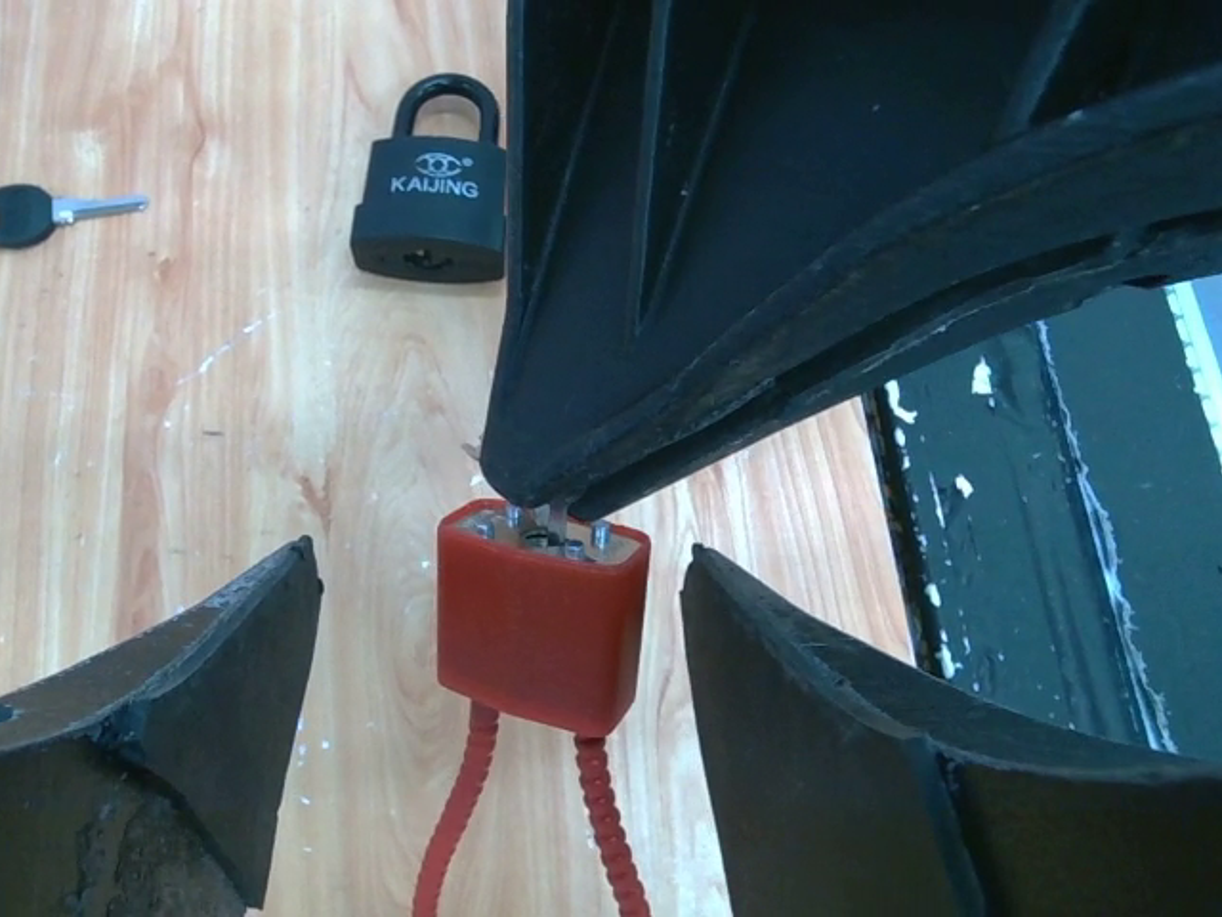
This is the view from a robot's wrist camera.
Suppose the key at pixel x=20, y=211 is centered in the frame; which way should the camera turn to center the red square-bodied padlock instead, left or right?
right

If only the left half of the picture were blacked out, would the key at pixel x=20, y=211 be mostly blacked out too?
yes

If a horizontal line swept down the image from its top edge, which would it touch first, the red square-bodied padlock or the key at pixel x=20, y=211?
the key

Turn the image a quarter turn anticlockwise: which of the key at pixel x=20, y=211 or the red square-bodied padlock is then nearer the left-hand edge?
the key

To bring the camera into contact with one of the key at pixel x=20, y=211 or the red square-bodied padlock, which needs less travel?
the red square-bodied padlock

